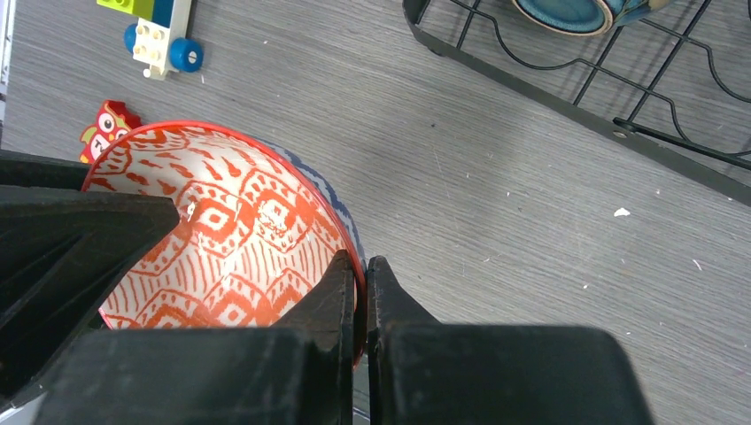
What lateral offset do the fingertips have to make up to be aligned with the rack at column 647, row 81 (metres)? Format: JSON Count right as positive.
=> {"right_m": 0.198}
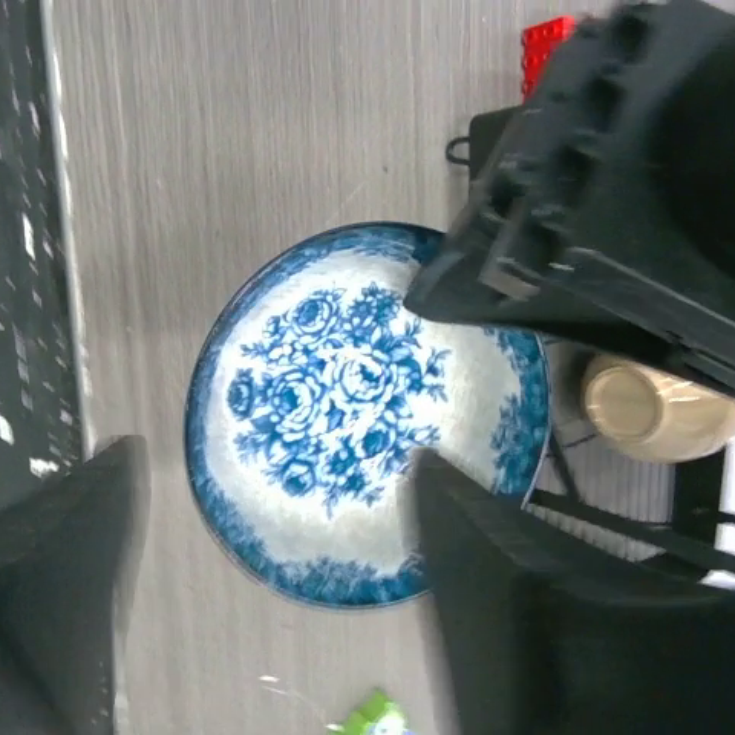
What lateral offset do the fingertips have to make up to be aligned with the tan bowl at column 668, row 421 (metres)? Format: JSON Use signs: + is right.
=> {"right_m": 0.274}
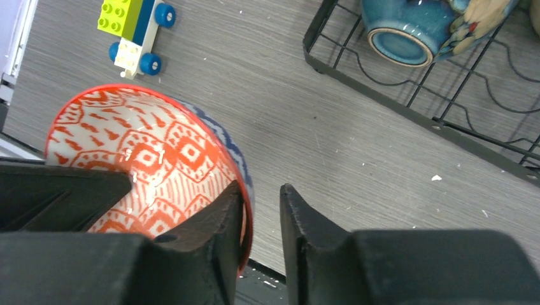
What lateral offset do the fingertips have to make up to be aligned with the bowl at column 124, row 129 (metres)? Format: JSON Positive means right.
=> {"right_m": -0.077}
